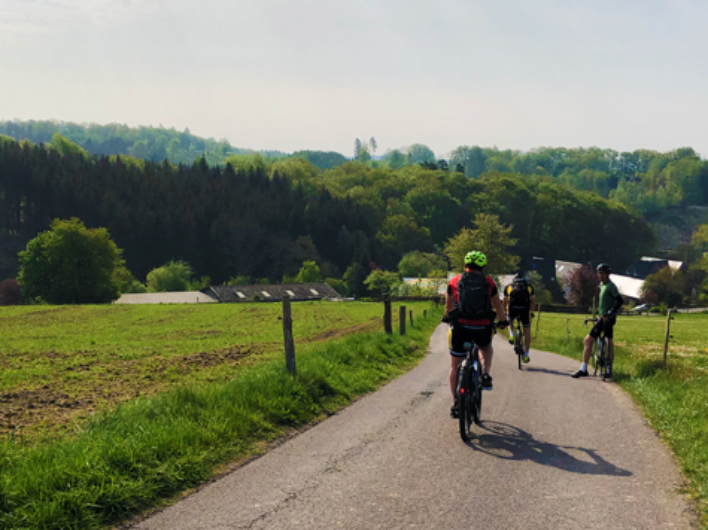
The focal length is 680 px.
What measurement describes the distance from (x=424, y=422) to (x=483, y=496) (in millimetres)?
3570

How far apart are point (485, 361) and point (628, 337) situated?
30.9 meters

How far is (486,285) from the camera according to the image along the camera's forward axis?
30.6 feet

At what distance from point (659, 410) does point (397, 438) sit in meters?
4.84

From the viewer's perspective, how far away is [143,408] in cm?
1021

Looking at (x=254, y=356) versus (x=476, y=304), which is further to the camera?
(x=254, y=356)

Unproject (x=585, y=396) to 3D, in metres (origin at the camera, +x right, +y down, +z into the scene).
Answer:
(4.38, 2.50, 12.86)

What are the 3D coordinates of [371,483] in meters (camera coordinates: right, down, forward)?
(0.19, 2.27, 7.09)

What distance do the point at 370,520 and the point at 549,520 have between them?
1579 mm

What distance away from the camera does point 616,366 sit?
17312 millimetres

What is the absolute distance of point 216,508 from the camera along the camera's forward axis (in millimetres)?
6388

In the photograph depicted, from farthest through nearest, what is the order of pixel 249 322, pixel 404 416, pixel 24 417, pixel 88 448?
pixel 249 322
pixel 24 417
pixel 404 416
pixel 88 448

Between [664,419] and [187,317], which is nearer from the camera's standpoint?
[664,419]

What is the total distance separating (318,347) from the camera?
18658mm

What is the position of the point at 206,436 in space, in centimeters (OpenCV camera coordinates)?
(-184, 215, 855)

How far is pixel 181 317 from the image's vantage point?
5891 centimetres

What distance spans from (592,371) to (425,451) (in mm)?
10113

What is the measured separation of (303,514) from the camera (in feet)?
20.3

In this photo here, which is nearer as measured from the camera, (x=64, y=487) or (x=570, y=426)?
(x=64, y=487)

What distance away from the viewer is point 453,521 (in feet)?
19.6

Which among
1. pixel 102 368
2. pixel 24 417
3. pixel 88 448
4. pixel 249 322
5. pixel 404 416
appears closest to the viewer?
pixel 88 448

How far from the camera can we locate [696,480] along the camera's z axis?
286 inches

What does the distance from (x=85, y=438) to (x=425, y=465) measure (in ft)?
13.5
